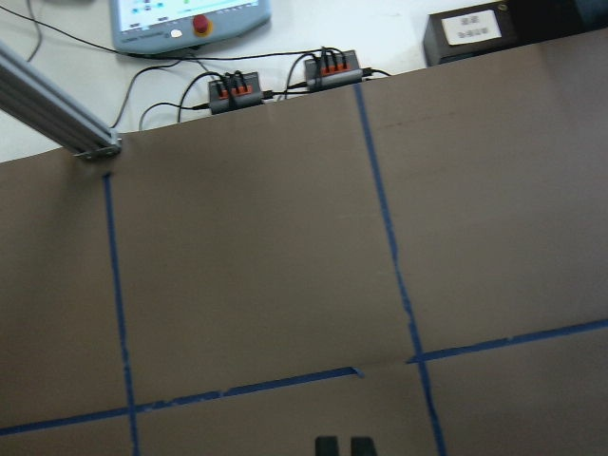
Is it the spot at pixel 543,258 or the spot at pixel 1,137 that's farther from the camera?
spot at pixel 1,137

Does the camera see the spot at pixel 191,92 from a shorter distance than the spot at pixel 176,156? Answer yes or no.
No

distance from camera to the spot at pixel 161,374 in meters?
0.604

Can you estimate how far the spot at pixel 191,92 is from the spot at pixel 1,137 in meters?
0.378

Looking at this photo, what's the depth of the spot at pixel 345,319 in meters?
0.594

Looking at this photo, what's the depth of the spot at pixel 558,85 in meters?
0.632

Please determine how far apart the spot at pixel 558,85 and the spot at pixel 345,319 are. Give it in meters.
0.454

